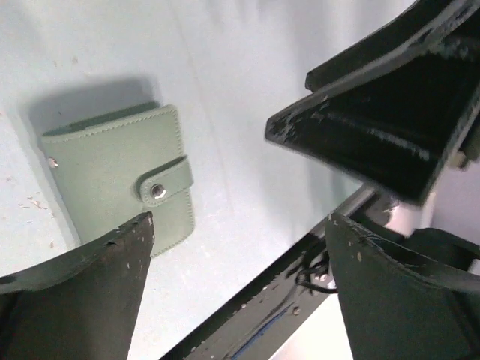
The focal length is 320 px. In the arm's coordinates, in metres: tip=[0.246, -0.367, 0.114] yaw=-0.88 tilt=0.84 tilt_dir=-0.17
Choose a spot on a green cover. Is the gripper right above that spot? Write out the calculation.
Green cover: pixel (115, 153)
Going straight down, the gripper lands at: (145, 169)
Offset right in the picture ≈ -0.018 m
Offset up in the picture ≈ 0.015 m
Picture right, in the arm's axes = (cos(yaw), sin(yaw)) = (cos(-0.88), sin(-0.88)) = (0.637, -0.771)
Picture up, in the arm's axes = (-sin(yaw), cos(yaw)) = (0.771, 0.637)
Move = offset right × picture right + offset up × picture up = -0.018 × (0.637, -0.771) + 0.015 × (0.771, 0.637) = (0.000, 0.023) m
Goal = tip + move = (0.246, -0.367) + (0.000, 0.023) = (0.246, -0.344) m
Length of the move = √(0.000² + 0.023²) = 0.023 m
Lined up (within 0.02 m)? 0.023 ≥ 0.02, so no
